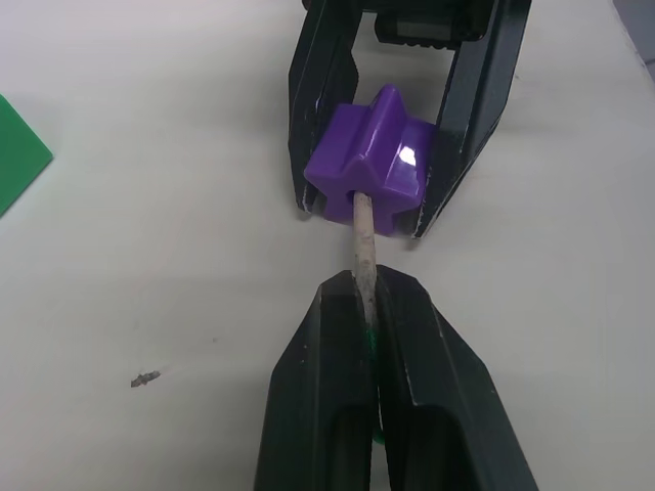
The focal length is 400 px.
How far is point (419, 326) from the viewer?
0.222ft

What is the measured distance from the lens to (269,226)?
130mm

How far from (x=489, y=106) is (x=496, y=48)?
0.048ft

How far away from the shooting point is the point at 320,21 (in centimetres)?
12.5

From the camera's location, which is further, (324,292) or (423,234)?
(423,234)

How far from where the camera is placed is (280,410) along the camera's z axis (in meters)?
0.06

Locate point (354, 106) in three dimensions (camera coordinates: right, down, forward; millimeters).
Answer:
(8, -42, 121)

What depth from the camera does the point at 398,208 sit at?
0.12m

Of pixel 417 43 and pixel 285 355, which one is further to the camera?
pixel 417 43

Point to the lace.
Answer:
(362,239)

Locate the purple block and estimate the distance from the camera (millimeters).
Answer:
(375, 160), 109 millimeters

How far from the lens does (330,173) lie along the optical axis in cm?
11.5

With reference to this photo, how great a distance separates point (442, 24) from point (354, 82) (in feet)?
0.11

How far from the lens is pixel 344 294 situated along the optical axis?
79 mm

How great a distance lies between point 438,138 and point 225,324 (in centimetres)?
7.7

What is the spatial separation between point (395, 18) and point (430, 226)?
67 millimetres

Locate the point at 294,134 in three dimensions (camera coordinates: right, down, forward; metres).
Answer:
(-0.010, -0.034, 0.123)

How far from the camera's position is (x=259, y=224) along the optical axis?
13.0 centimetres
